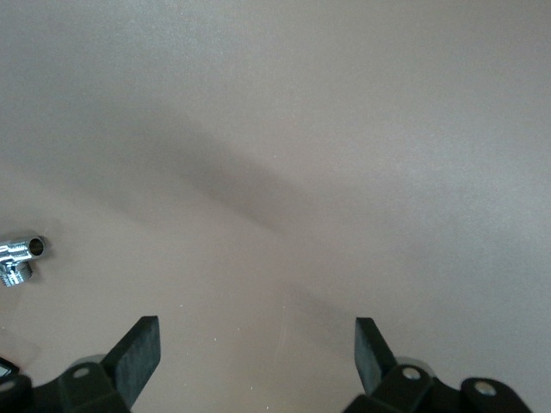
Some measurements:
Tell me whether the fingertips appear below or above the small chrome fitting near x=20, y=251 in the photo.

Below.

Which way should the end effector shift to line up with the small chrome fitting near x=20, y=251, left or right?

Left.

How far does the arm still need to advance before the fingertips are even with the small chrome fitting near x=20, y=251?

101 mm.

